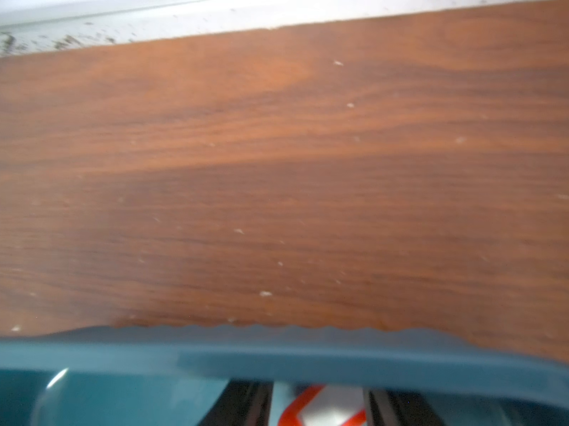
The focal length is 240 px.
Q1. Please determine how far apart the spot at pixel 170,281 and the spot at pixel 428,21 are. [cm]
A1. 19.1 cm

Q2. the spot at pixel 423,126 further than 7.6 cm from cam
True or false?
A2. true

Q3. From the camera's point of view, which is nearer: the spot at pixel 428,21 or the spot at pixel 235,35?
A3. the spot at pixel 428,21

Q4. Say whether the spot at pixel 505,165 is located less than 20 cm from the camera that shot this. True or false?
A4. true

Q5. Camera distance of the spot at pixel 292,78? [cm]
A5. 13.9 cm

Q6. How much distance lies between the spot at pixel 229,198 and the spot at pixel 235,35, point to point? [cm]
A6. 9.9 cm

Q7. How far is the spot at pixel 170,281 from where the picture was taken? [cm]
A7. 13.4 cm

